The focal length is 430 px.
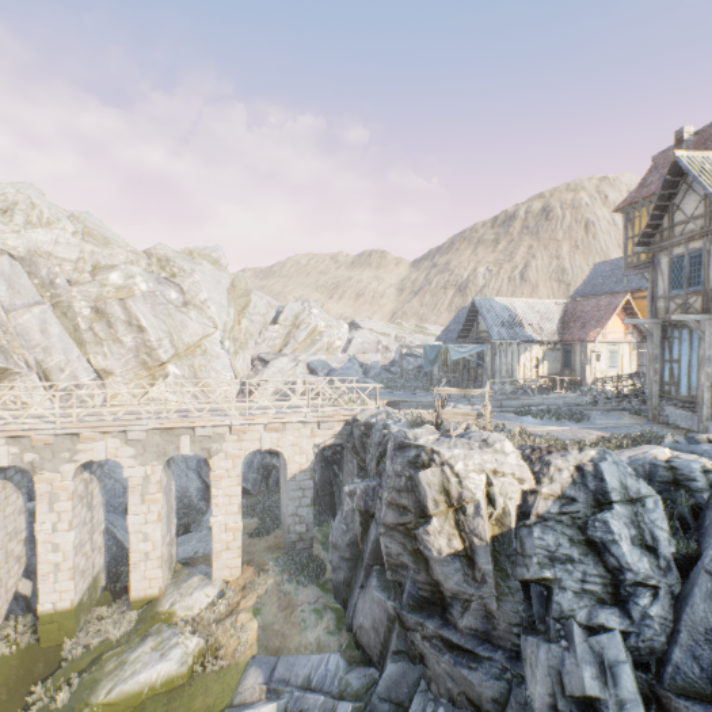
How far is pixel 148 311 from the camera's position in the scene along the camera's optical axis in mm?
32845

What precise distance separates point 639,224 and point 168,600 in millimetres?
26360

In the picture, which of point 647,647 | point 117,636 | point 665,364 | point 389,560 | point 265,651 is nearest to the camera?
point 647,647

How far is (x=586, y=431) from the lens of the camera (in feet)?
49.2

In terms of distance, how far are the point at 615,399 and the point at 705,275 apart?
742 cm

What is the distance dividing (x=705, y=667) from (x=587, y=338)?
72.0 ft

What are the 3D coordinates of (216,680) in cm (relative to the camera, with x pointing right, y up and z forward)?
(-417, -976, 1310)

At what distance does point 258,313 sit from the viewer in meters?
41.7

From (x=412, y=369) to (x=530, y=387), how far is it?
37.7 ft

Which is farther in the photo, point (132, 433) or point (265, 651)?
point (132, 433)

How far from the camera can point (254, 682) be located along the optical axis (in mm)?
12818

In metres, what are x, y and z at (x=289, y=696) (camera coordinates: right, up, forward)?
(-1.83, -9.49, 12.03)

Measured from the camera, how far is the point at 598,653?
8.29 m

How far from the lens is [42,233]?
29957 mm

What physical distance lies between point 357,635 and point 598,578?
794 centimetres

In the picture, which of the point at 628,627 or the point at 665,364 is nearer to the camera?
the point at 628,627

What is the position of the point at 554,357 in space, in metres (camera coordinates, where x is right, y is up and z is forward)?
(13.81, -0.14, 29.54)

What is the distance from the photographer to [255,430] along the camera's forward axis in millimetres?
18137

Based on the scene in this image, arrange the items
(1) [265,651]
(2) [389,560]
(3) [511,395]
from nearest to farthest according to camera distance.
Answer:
1. (2) [389,560]
2. (1) [265,651]
3. (3) [511,395]

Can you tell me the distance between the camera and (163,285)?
35.2 m

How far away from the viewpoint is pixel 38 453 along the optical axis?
53.4 feet

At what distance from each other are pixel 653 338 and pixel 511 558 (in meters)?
12.0

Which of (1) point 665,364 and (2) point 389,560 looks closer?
(2) point 389,560
